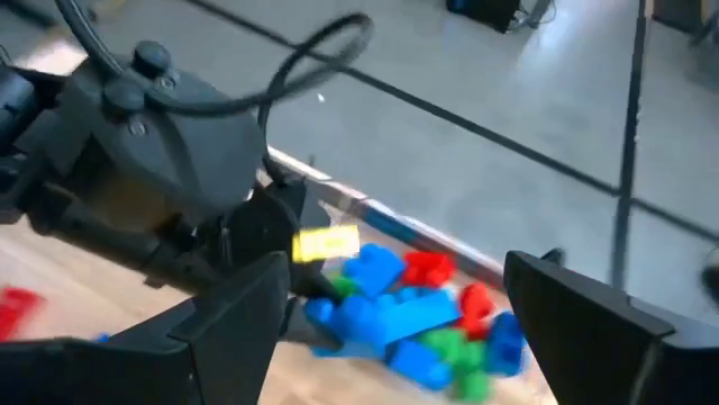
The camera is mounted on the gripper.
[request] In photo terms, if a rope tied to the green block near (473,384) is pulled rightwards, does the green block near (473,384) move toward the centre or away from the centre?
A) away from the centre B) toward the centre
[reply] A)
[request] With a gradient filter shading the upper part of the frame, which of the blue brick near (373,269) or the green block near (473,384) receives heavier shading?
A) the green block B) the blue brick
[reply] B)
